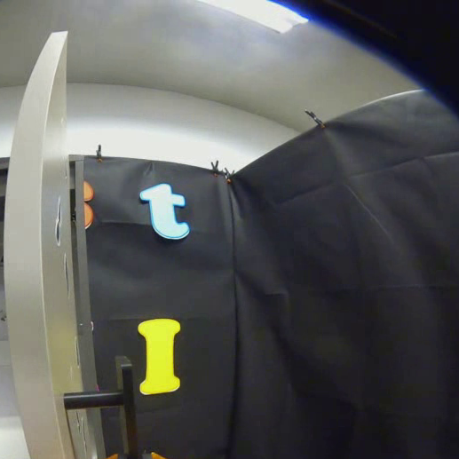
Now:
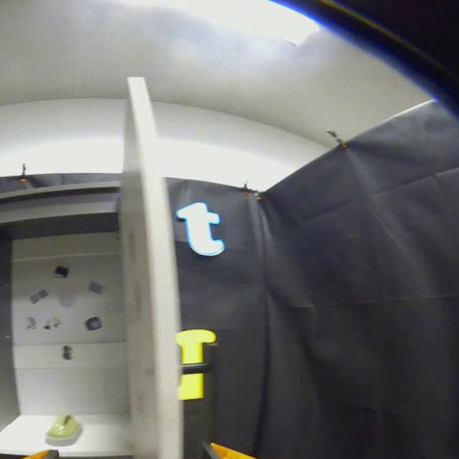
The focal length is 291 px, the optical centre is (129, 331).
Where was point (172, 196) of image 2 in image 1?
[134, 176]
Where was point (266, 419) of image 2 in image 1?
[239, 415]
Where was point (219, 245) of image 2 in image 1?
[184, 228]
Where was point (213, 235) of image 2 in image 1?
[178, 218]
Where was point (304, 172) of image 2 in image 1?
[279, 153]
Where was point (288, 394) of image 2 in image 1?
[262, 387]
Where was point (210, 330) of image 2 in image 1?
[175, 319]
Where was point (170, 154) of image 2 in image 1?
[137, 137]
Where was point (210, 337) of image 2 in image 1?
[176, 327]
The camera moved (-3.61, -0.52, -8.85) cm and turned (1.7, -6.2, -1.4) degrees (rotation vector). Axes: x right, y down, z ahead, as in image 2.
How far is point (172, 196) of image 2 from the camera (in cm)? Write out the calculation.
Same point in image 1: (134, 176)
Lens distortion: too large to triangulate
Depth ≈ 115.8 cm
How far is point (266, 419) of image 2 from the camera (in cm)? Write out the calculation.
Same point in image 1: (239, 415)
Lens distortion: too large to triangulate
Depth ≈ 112.9 cm
